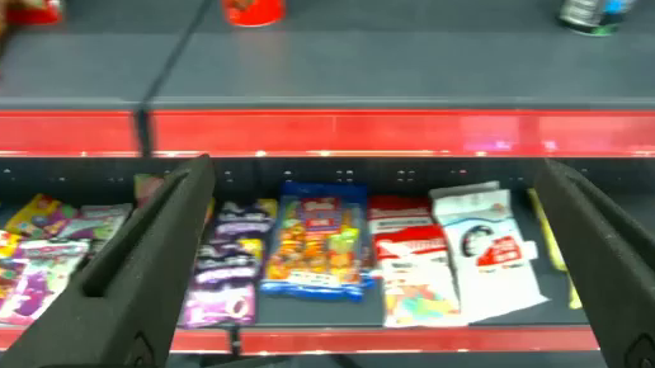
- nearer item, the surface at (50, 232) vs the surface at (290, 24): surface at (290, 24)
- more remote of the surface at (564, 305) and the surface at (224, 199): surface at (224, 199)
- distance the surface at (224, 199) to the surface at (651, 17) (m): 0.725
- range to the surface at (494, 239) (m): 0.697
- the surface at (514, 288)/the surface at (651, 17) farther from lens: surface at (514, 288)
